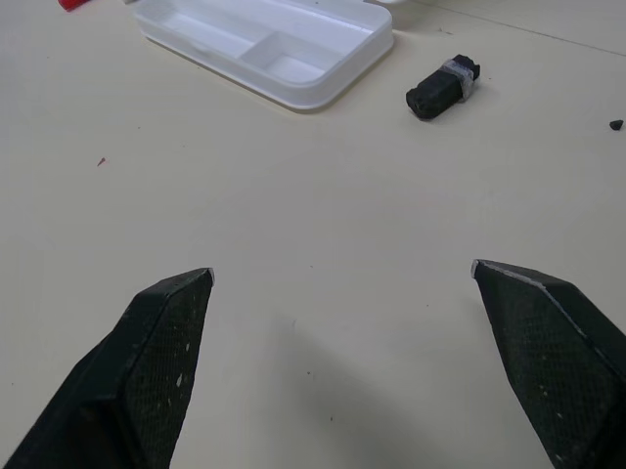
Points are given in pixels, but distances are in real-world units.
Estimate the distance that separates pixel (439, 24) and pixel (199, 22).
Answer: Around 18.0 centimeters.
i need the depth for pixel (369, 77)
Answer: 23.1 centimeters or so.
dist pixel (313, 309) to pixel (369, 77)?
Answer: roughly 15.2 centimeters
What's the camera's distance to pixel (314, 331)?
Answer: Looks like 14.5 centimeters.
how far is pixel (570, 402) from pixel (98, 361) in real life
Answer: About 7.8 centimeters, straight-line.
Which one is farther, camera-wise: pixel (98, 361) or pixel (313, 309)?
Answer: I'd go with pixel (313, 309).
